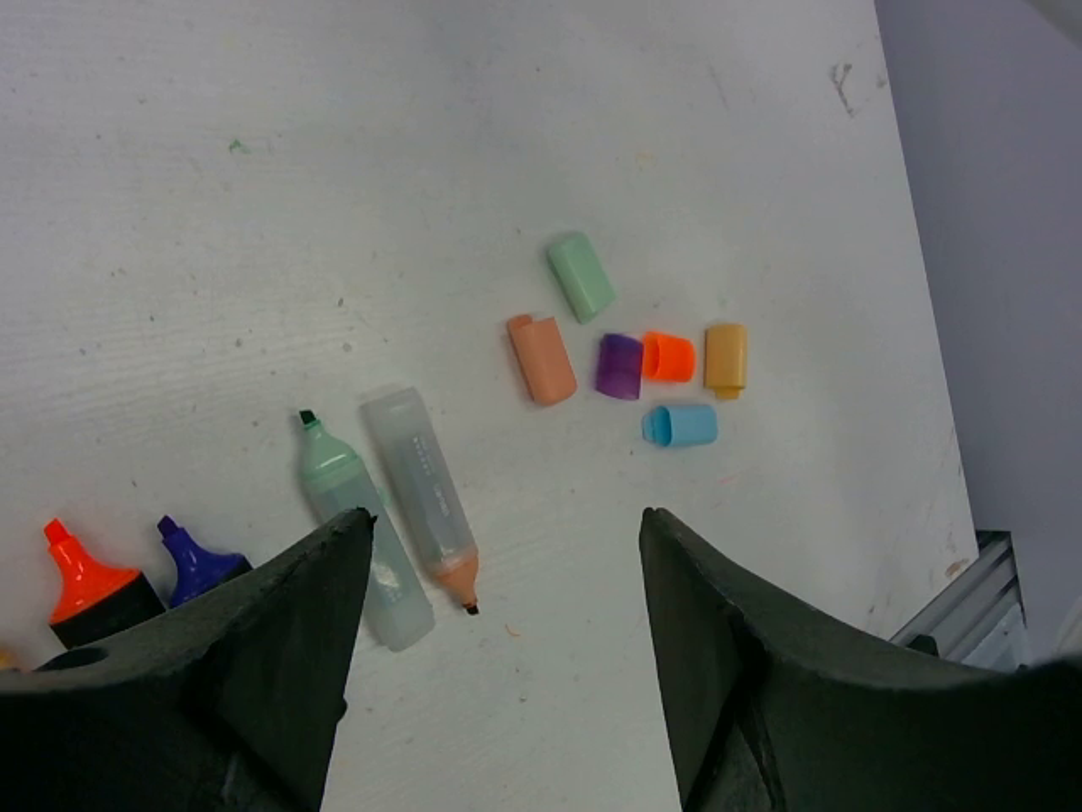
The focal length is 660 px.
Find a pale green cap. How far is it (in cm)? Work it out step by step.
Position in the image: (579, 278)
Endpoints: (560, 235), (598, 312)
Size in the image = sqrt((598 - 560)^2 + (312 - 235)^2) = 86 px
Physical size: about 4.3 cm
Distance = focal length * physical size / size in the image = 660 * 4.3 / 86 = 33.0 cm
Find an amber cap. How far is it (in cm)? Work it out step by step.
Position in the image: (724, 359)
Endpoints: (726, 323), (726, 398)
Size in the image = 398 - 323 = 75 px
Physical size: about 4.5 cm
Distance = focal length * physical size / size in the image = 660 * 4.5 / 75 = 39.6 cm
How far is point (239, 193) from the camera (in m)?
0.252
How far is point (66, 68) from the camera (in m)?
0.222
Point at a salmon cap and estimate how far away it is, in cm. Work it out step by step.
Position in the image: (541, 359)
Endpoints: (517, 366), (565, 350)
Size in the image = sqrt((565 - 517)^2 + (366 - 350)^2) = 51 px
Physical size: about 2.5 cm
Distance = focal length * physical size / size in the image = 660 * 2.5 / 51 = 32.4 cm
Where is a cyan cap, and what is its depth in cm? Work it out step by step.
Position in the image: (682, 425)
Endpoints: (641, 426), (717, 426)
Size in the image = 717 - 641 = 76 px
Physical size: about 4.6 cm
Distance = focal length * physical size / size in the image = 660 * 4.6 / 76 = 39.9 cm
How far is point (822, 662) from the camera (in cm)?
7.0
